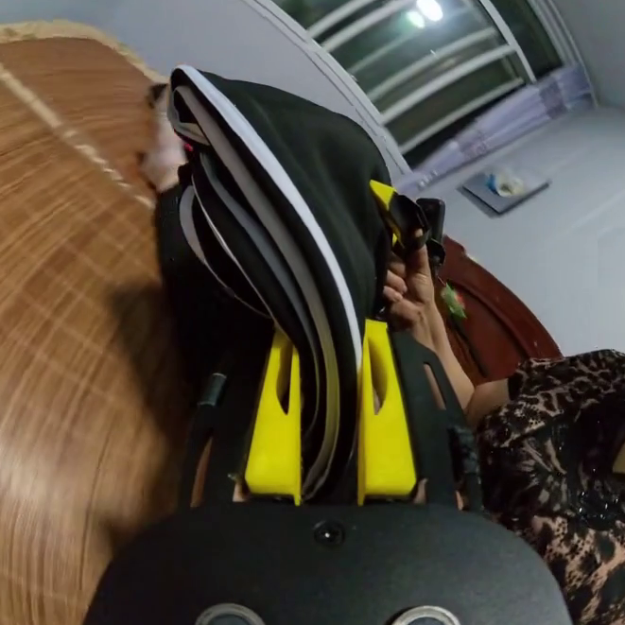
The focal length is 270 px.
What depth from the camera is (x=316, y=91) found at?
5.515ft

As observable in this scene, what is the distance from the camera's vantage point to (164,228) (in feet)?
1.692

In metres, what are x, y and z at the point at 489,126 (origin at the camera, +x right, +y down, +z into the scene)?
(1.465, -1.615, 1.635)

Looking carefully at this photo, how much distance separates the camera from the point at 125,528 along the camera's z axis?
0.749 feet

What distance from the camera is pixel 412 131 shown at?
1.968 metres

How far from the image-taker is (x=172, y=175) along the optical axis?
554 millimetres

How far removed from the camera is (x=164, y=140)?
0.555 meters

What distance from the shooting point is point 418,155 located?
2.110m

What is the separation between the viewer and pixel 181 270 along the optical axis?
0.483 metres

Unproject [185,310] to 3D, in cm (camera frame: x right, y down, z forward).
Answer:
(-23.9, -0.6, 47.3)

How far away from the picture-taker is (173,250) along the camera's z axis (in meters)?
0.493
